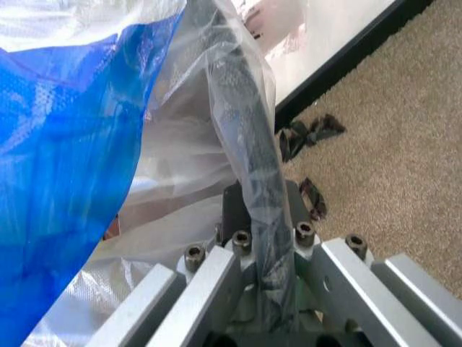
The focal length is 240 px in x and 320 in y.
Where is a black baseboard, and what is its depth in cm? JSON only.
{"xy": [392, 19], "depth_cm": 40.7}
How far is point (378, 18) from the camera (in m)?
0.40
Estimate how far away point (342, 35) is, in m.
0.41
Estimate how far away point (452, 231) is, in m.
0.31
